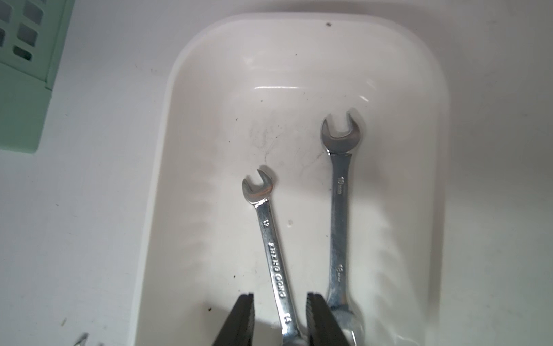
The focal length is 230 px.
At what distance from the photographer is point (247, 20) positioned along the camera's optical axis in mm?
142

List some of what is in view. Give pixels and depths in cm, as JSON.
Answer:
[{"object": "bench", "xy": [56, 237], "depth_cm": 21.5}, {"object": "smaller wrench", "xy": [272, 255], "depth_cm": 18.4}, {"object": "storage box", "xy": [268, 114], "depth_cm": 19.6}]

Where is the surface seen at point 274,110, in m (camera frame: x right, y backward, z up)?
(-0.002, -0.196, 0.050)

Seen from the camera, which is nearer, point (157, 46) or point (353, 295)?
point (353, 295)

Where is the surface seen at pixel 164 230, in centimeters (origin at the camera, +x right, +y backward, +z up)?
(-7.4, -15.0, -3.5)

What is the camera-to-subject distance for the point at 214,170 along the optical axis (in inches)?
7.77

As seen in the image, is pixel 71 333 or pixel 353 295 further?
pixel 71 333

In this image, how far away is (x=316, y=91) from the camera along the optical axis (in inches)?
7.46

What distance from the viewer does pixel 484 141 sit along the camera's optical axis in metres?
0.174

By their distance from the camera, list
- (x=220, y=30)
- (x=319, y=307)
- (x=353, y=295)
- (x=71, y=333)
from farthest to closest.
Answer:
1. (x=71, y=333)
2. (x=353, y=295)
3. (x=220, y=30)
4. (x=319, y=307)

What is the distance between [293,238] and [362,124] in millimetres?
100

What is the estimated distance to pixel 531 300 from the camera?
16.1 cm

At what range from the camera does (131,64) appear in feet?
0.726

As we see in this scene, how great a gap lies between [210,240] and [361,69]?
17.3cm

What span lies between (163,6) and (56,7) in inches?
4.12

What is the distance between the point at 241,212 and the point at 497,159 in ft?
0.655

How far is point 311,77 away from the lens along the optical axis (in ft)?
0.606

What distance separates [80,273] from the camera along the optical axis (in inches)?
8.20
